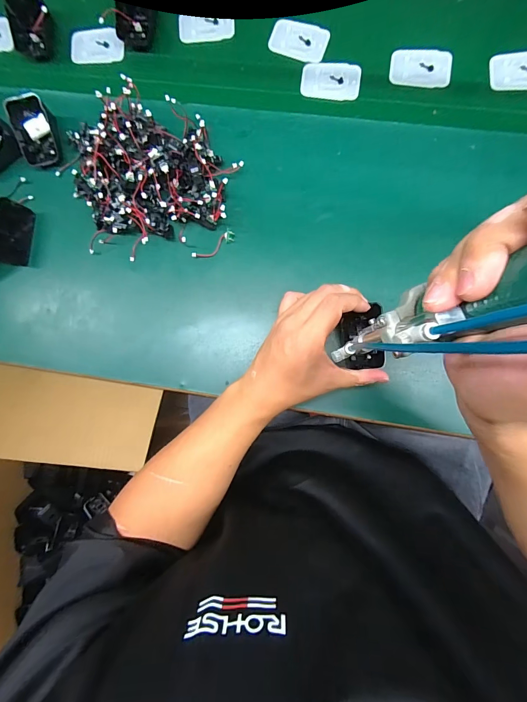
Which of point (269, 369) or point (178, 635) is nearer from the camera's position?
point (178, 635)

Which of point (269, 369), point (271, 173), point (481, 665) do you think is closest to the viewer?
point (481, 665)

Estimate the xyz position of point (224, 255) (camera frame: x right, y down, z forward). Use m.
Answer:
(-0.047, -0.115, 0.406)

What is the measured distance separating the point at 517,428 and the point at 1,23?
71.8 cm

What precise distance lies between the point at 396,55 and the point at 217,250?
1.016ft

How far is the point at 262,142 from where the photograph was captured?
1.297ft

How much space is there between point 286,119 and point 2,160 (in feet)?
1.138

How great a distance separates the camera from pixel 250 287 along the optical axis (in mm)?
399

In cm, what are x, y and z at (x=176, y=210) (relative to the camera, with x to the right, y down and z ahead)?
(-10.1, -16.4, 39.7)

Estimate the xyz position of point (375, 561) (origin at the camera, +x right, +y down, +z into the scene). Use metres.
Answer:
(0.081, 0.153, 0.245)

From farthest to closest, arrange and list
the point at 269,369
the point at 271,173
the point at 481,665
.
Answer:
the point at 271,173
the point at 269,369
the point at 481,665

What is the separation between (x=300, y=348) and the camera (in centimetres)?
31.6

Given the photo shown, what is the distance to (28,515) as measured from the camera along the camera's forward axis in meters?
0.718

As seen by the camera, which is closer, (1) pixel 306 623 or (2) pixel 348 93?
(1) pixel 306 623

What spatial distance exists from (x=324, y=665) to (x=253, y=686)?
0.037 metres

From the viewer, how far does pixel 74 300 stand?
1.379ft

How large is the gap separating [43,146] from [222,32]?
0.261m

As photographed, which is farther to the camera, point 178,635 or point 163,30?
point 163,30

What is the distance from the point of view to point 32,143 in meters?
0.409

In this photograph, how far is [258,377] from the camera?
34.7 centimetres

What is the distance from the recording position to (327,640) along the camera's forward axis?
185mm

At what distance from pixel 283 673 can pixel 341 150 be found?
46.4 centimetres

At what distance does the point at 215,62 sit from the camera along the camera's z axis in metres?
0.421
